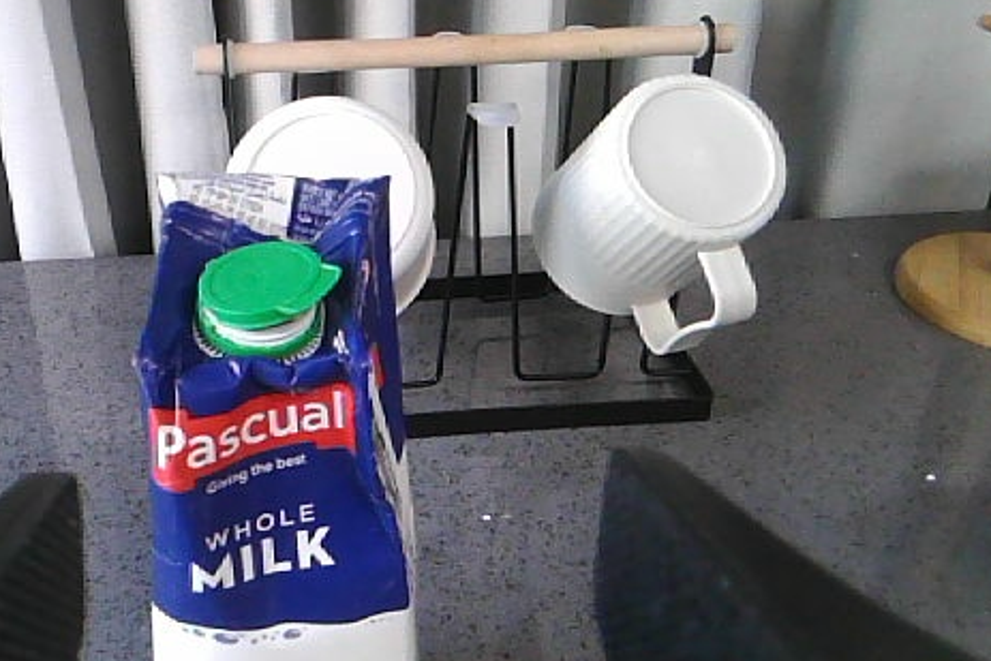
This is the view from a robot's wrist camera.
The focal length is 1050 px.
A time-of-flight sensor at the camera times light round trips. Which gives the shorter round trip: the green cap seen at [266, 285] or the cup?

the green cap

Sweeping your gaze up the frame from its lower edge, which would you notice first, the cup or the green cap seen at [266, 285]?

the green cap

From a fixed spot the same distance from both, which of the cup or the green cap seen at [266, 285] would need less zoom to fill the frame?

the cup

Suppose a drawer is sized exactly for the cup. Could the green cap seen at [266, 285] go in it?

yes

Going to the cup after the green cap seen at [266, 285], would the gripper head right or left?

right

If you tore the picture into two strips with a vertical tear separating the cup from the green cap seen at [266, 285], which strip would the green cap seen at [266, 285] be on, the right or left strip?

left

